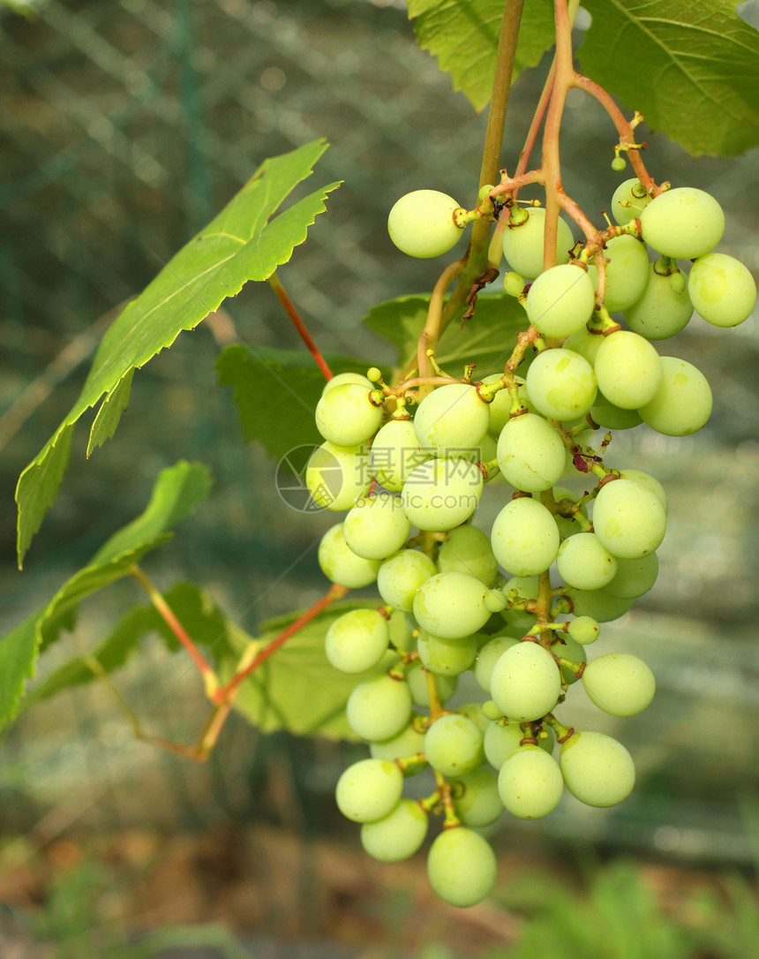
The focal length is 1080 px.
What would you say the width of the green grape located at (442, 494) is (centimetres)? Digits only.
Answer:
1.4
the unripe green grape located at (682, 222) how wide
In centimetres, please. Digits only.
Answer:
1.6
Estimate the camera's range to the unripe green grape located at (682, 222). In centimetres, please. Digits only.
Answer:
20.5
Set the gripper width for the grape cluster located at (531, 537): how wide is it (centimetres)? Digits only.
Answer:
7.3
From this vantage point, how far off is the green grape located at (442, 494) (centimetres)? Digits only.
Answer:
21.1
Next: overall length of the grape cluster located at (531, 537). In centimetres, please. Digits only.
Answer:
14.6
